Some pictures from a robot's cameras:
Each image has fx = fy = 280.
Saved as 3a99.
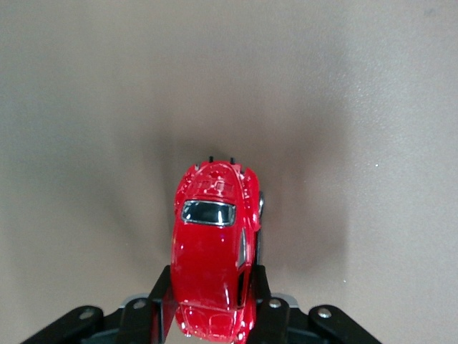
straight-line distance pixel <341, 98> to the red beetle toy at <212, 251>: 93 mm
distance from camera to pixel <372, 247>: 143 mm
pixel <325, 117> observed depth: 134 mm
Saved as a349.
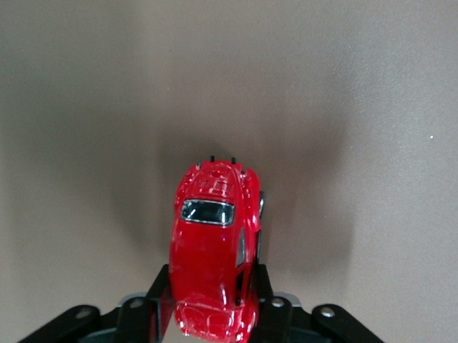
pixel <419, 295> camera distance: 140 mm
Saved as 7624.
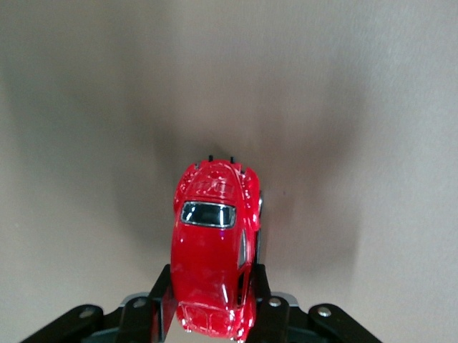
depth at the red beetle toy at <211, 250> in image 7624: 122 mm
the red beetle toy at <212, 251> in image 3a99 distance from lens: 122 mm
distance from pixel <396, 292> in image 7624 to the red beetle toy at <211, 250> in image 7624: 100 mm
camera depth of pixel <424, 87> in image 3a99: 122 mm
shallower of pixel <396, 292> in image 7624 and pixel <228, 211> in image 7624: pixel <228, 211> in image 7624
